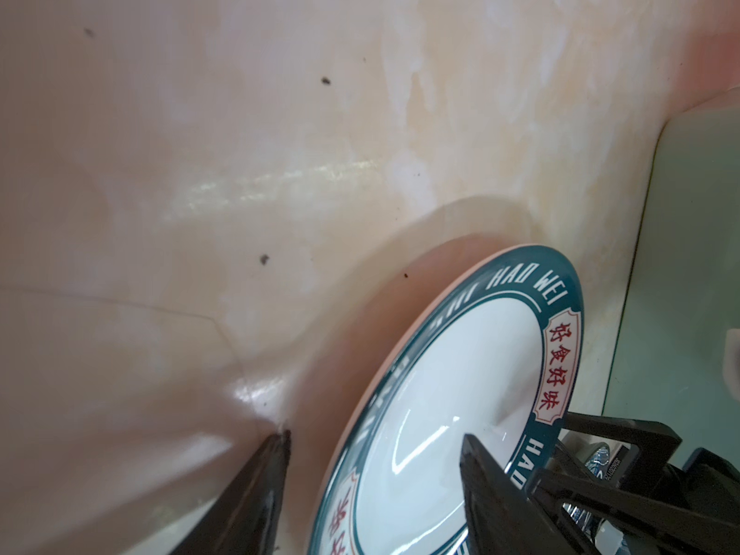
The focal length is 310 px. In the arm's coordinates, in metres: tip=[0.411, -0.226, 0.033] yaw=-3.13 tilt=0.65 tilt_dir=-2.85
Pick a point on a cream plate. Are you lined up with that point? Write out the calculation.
Cream plate: pixel (479, 371)
Spot straight below the gripper: (365, 438)
Error right in the image ≈ 0.072 m
Error up in the image ≈ -0.011 m, ignoring height (the point only appears above the landing spot because of the viewpoint)
Image right, in the arm's axes = (cos(yaw), sin(yaw)) = (cos(-3.13), sin(-3.13)) = (-1.000, -0.012)
Image up, in the arm's axes = (-sin(yaw), cos(yaw)) = (0.012, -1.000)
Move = error right * image right + error up * image up = 0.072 * (-1.000, -0.012) + (-0.011) * (0.012, -1.000) = (-0.072, 0.010) m
Goal = tip + move = (0.411, -0.226) + (-0.072, 0.010) = (0.339, -0.216) m
Length of the move = sqrt((-0.072)^2 + 0.010^2) = 0.073 m
Lined up (within 0.02 m)? 0.073 >= 0.02, so no
